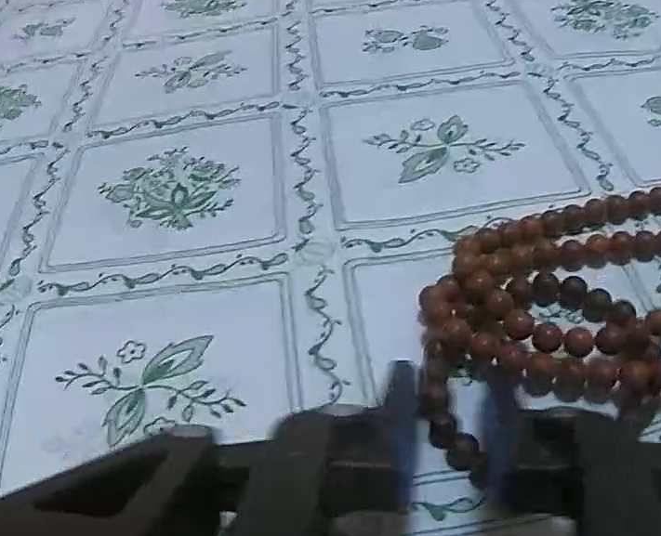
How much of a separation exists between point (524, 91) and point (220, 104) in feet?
0.39

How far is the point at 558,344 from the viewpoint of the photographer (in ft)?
0.54

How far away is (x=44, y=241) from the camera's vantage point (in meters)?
0.22

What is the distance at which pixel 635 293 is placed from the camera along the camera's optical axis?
6.90 inches

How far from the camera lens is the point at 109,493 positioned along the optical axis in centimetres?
8.5

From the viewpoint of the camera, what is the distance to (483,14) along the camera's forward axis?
30.3cm

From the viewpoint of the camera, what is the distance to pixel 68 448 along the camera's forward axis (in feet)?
0.53

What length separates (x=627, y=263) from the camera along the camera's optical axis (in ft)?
0.60

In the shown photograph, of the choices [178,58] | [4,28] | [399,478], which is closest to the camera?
[399,478]

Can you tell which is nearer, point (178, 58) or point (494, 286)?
point (494, 286)

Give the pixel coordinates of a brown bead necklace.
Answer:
[603,294]

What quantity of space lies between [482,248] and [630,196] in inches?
2.09

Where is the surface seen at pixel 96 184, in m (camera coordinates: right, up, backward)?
(-0.085, 0.028, -0.240)

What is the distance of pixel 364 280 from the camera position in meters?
0.19

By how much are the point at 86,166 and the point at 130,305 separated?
7.8cm

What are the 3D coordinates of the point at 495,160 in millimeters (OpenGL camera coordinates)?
(54, 36, -223)

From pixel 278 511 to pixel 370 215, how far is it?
142mm

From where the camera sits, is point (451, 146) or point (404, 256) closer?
point (404, 256)
